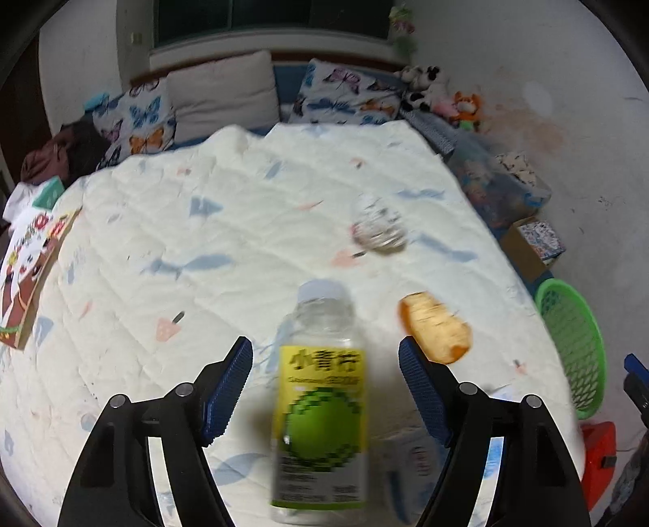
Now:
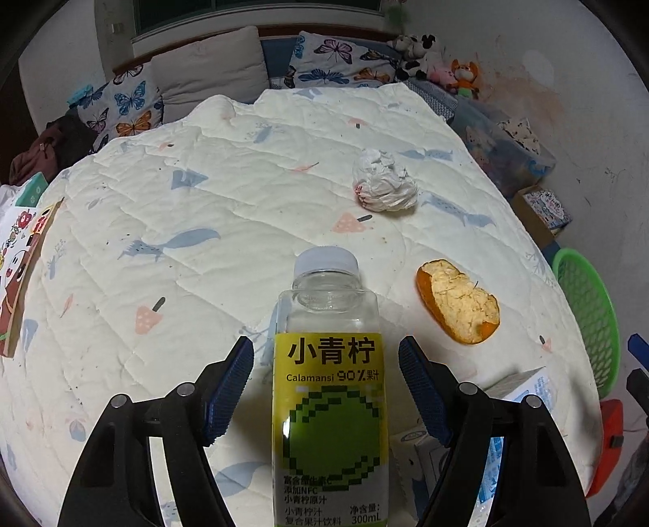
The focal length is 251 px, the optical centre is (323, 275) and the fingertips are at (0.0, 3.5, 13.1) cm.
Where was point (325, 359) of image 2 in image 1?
[318, 366]
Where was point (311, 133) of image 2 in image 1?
[316, 171]
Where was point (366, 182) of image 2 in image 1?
[360, 224]
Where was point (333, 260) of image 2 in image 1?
[329, 291]
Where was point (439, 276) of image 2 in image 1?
[419, 306]
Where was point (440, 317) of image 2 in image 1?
[419, 341]
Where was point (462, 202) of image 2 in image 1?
[449, 239]
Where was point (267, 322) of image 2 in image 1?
[272, 339]
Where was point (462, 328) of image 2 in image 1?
[437, 350]
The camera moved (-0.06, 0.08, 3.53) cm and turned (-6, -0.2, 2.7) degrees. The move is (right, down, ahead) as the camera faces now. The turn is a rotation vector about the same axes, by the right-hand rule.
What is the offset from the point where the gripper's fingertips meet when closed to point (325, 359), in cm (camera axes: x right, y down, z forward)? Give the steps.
In image 1: (318, 366)
Lens distortion: too large to triangulate
Estimated depth ≈ 10.7 cm
Right of the camera = (x - centre x) * depth / focal length = (325 - 323) * 10.7 / 251 = 0.1 cm
Down from the camera = (y - centre y) * depth / focal length = (359 - 275) * 10.7 / 251 = 3.6 cm
From the fingertips = (right, down, depth) - fingertips = (0.1, 3.6, 10.7) - (0.0, 3.5, 13.1) = (0.1, 0.1, -2.4) cm
Between the fingers? yes
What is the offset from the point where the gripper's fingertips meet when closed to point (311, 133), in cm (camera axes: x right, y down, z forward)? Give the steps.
In image 1: (316, 171)
Lens distortion: too large to triangulate
Estimated depth ≈ 28.4 cm
Right of the camera ≈ -1.5 cm
Down from the camera ≈ -18.4 cm
From the fingertips = (right, down, depth) - fingertips = (-1.5, -18.4, 28.4) - (0.0, 3.5, 13.1) = (-1.5, -21.9, 15.3) cm
Between the fingers? no
